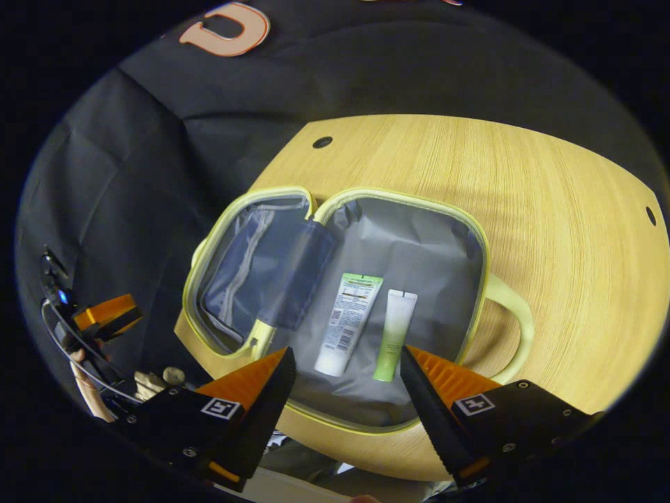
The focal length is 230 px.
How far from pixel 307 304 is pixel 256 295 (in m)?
0.097

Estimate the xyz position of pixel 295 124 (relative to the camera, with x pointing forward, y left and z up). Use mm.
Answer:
(536, 113, 407)

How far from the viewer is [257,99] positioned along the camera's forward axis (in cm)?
42.7

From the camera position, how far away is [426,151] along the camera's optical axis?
362mm

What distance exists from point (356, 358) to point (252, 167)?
728 mm

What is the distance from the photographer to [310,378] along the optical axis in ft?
0.773

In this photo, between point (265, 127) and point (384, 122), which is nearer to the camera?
point (384, 122)

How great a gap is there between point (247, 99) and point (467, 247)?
614 mm

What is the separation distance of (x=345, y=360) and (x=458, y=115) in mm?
575

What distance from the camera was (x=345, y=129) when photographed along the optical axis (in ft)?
1.631

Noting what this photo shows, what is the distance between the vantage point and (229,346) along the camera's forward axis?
27.7 centimetres

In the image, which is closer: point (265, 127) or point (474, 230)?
point (474, 230)

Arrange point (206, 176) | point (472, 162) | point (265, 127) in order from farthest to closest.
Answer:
1. point (206, 176)
2. point (265, 127)
3. point (472, 162)

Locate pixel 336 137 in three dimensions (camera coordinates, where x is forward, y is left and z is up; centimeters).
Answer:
(49.4, -0.3, 32.0)

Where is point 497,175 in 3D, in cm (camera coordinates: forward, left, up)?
(27.8, -26.5, 14.4)

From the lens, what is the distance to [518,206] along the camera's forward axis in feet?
0.800

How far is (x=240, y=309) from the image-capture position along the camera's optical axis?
1.046 ft

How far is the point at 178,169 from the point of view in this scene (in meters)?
0.620

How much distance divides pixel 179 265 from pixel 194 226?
20.1 cm

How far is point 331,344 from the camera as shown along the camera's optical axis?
22.7 cm

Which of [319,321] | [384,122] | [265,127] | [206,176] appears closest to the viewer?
[319,321]

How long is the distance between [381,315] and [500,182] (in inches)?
11.74

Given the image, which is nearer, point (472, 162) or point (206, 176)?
point (472, 162)
